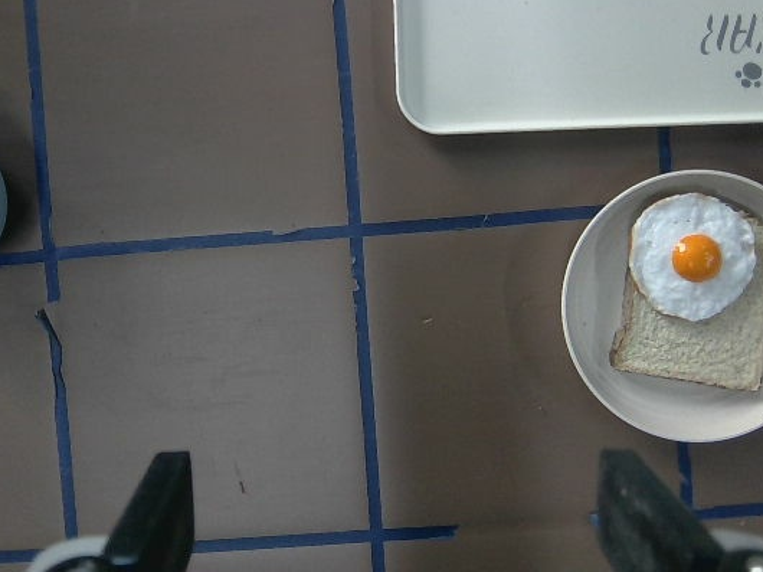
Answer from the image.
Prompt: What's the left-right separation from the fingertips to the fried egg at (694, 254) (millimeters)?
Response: Best guess: 239 mm right.

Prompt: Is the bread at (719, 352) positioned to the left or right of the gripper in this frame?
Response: Going by the photo, right.

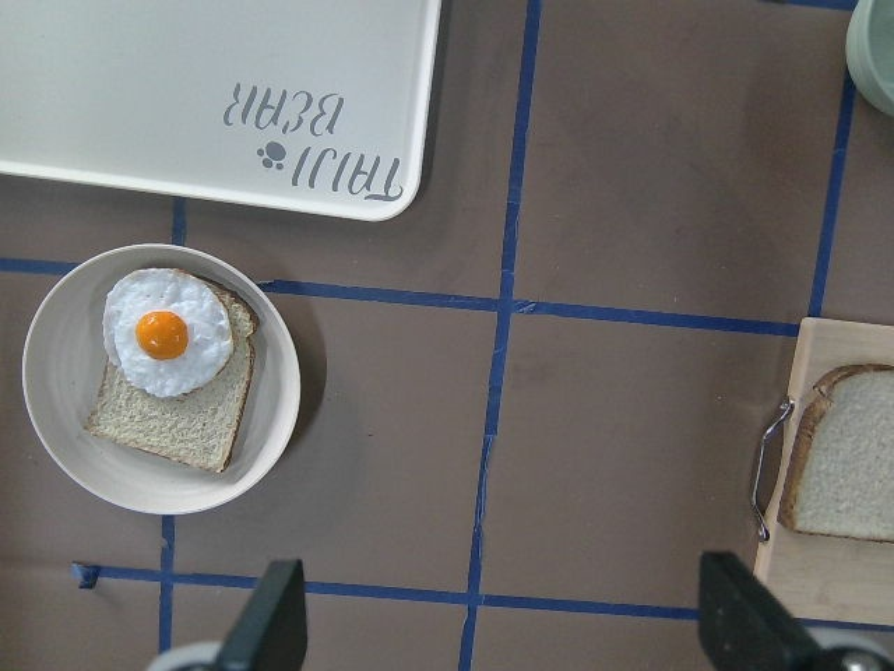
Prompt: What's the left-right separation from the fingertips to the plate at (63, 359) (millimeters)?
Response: Best guess: 298 mm left.

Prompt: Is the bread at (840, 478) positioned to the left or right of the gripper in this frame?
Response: Going by the photo, right.

